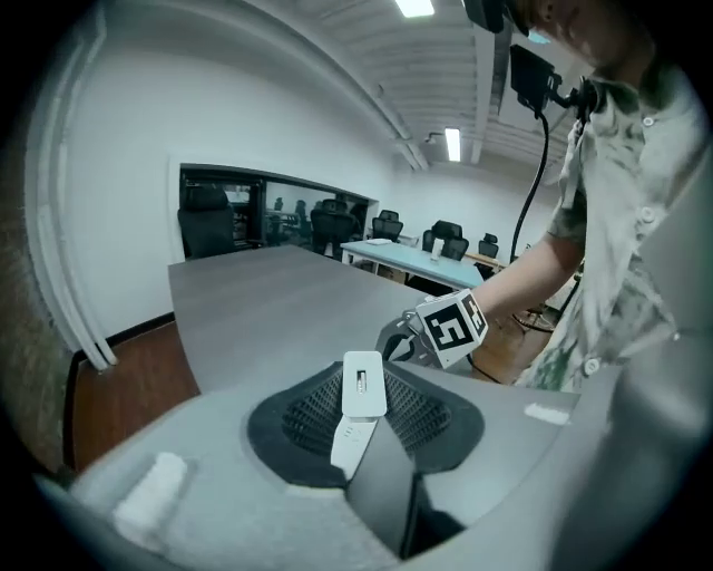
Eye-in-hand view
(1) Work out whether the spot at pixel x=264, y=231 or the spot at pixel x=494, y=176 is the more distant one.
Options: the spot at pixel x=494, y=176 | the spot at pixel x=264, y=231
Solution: the spot at pixel x=494, y=176
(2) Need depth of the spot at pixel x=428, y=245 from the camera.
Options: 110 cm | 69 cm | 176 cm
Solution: 176 cm
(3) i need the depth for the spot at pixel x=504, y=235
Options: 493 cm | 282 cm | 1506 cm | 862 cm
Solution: 282 cm
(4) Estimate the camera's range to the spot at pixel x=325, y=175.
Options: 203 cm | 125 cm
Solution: 203 cm
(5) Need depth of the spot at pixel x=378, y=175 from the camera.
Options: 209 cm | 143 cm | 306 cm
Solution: 306 cm
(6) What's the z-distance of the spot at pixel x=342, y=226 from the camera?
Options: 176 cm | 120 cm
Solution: 176 cm
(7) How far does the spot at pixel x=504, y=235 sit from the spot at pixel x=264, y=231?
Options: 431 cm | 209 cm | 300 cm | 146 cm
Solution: 431 cm
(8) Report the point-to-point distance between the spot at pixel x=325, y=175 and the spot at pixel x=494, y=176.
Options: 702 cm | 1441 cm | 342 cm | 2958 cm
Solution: 342 cm
